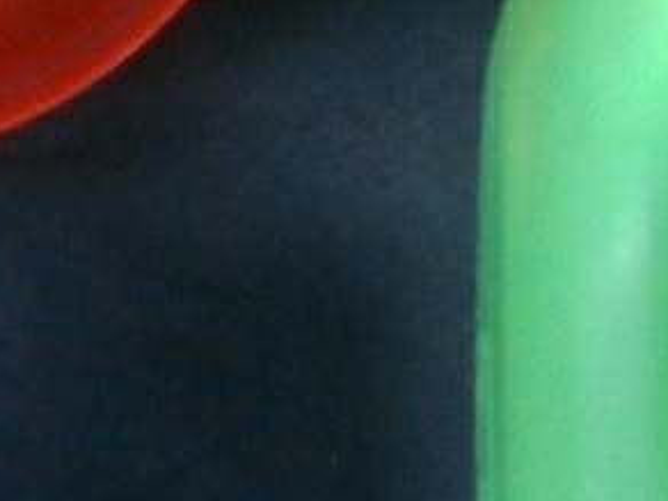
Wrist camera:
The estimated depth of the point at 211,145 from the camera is twenty-nine centimetres.
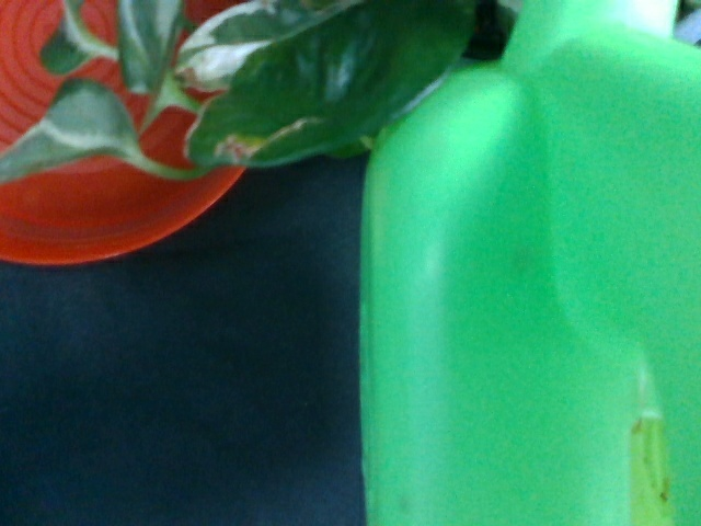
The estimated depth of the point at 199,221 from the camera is twenty-seven centimetres.
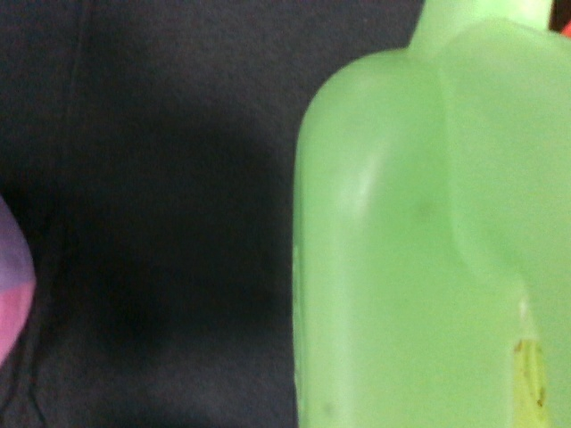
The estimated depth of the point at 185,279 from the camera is twenty-five centimetres.
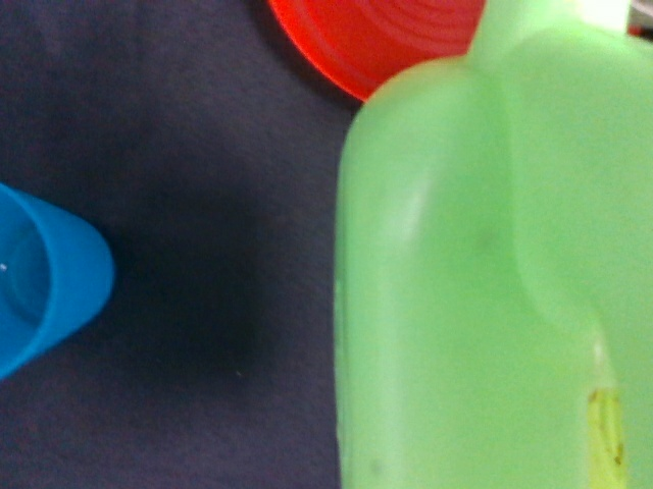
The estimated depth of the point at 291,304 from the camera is thirty centimetres.
